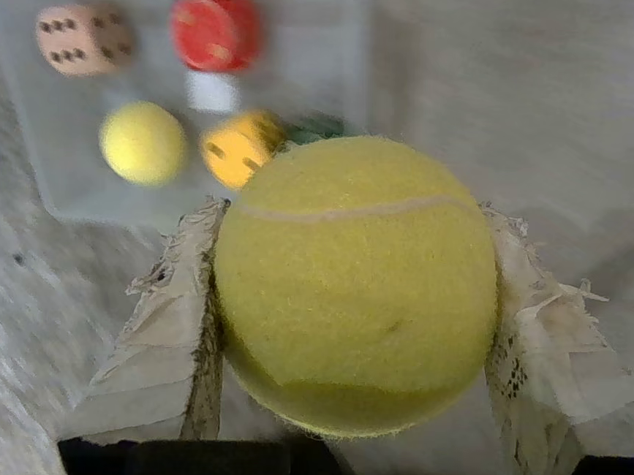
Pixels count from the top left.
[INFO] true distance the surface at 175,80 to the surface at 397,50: 19.4 cm
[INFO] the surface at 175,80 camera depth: 41.6 cm
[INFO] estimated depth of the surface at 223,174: 39.2 cm
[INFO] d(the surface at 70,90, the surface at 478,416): 50.3 cm
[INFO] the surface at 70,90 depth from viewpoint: 43.8 cm
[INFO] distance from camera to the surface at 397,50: 36.1 cm
